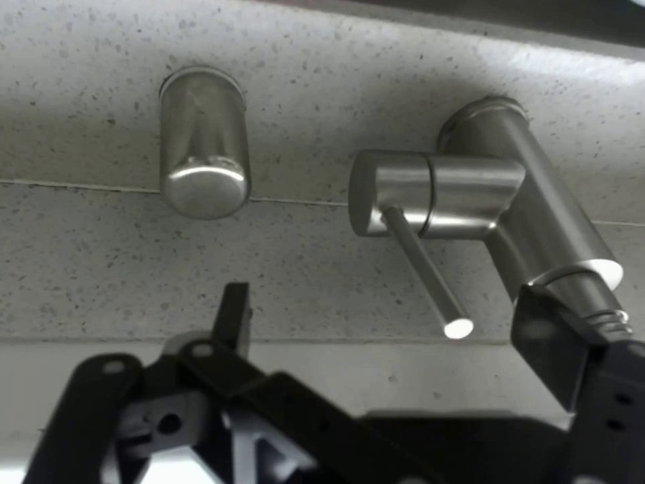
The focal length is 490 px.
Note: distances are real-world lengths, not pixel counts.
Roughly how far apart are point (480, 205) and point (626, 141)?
15.4 centimetres

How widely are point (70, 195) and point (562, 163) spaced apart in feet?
1.036

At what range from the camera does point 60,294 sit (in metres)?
0.242

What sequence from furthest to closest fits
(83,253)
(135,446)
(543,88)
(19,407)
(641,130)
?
(641,130), (543,88), (83,253), (19,407), (135,446)

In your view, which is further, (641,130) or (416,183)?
(641,130)

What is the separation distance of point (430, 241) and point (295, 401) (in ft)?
0.854

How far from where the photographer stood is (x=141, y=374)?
10.5 centimetres

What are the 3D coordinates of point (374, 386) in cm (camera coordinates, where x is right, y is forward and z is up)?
(2.7, 25.7, -7.5)

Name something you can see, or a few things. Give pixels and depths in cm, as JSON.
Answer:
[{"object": "short metal cylinder", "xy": [205, 148], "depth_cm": 21.6}, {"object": "thin metal rod", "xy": [424, 269], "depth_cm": 20.0}]

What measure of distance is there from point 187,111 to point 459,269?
0.196m

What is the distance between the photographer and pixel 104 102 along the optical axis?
25.2 centimetres

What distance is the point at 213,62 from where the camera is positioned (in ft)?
0.805

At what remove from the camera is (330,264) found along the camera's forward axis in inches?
11.90

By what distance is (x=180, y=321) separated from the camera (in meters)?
0.250

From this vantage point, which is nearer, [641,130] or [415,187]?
[415,187]

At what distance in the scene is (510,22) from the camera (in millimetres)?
280

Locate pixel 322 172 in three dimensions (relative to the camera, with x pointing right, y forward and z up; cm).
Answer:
(0.0, 31.5, 4.4)

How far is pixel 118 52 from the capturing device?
23.3 centimetres
